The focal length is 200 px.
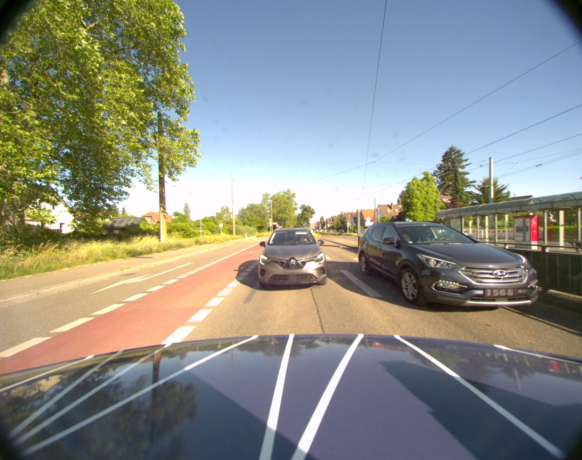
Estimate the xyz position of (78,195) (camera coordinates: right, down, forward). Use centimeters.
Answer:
(-1383, -240, 1323)

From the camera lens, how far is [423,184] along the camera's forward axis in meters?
40.9

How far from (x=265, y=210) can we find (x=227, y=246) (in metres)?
45.6

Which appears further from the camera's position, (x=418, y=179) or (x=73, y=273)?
(x=418, y=179)

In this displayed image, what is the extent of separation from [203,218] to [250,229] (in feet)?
33.6

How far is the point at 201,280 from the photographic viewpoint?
23.3 feet

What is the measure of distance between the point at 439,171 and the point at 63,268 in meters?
90.8

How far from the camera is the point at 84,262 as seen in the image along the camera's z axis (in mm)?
9216

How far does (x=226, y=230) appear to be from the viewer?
4300cm

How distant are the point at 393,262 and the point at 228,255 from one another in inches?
456

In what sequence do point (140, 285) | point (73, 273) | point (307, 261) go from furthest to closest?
1. point (73, 273)
2. point (140, 285)
3. point (307, 261)

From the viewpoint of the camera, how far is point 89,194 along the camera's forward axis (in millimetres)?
12561

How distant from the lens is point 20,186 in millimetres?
8277

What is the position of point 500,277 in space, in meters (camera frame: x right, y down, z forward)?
(3.25, 0.70, 3.18)

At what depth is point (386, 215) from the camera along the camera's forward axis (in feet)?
203

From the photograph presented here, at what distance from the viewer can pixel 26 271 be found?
6.99 m

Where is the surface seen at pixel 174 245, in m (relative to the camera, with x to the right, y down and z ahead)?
(-8.89, 1.01, 15.43)

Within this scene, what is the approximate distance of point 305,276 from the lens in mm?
4729

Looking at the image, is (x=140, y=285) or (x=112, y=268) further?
(x=112, y=268)

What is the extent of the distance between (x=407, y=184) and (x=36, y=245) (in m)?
48.6

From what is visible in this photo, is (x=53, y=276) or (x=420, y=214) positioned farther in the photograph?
(x=420, y=214)

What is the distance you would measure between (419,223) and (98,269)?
45.8 m

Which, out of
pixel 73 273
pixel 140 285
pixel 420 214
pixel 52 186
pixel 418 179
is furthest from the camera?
pixel 418 179
